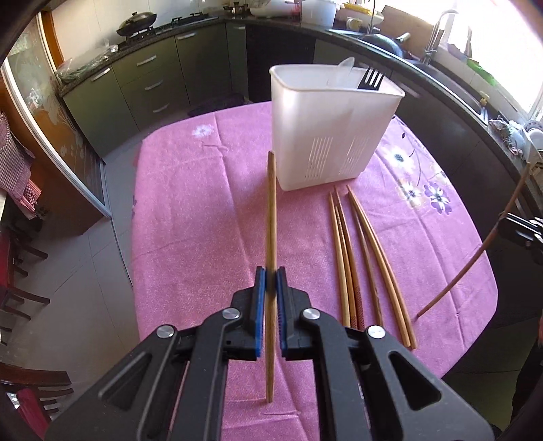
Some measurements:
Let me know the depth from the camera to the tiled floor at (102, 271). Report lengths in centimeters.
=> I'd say 91 cm.
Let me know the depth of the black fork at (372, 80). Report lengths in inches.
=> The camera is 8 in from the black fork at (372, 80).
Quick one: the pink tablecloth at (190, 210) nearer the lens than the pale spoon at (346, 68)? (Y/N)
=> N.
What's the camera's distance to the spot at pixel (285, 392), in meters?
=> That's 0.17 m.
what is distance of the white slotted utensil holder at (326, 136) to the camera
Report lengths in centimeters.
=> That's 20 cm.
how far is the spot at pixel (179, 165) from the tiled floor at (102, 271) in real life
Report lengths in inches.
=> My estimate is 43 in.
